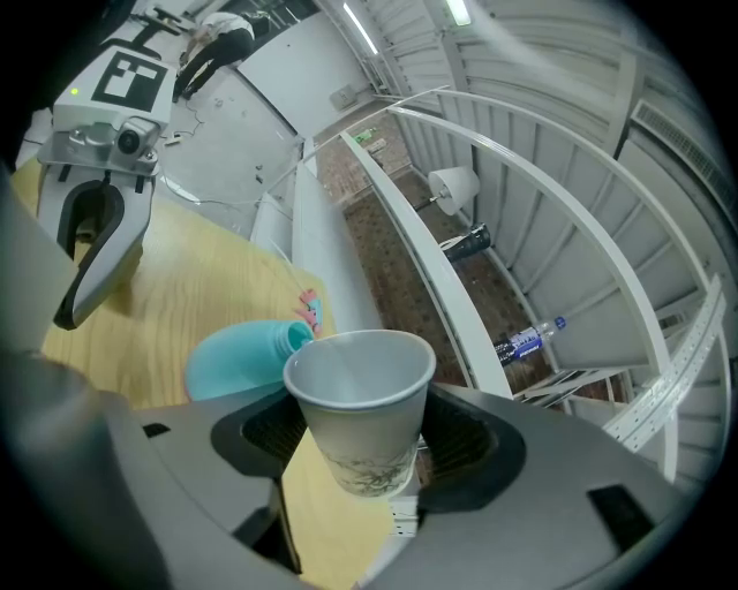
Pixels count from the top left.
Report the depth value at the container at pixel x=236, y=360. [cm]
About 9 cm.
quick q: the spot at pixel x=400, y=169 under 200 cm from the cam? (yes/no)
Yes.
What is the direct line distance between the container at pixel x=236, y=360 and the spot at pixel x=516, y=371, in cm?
Straight line: 105 cm.
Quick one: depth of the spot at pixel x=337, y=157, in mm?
2340 mm, roughly.
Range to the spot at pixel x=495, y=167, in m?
Maybe 0.48 m.
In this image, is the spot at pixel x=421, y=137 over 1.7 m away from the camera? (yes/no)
No.
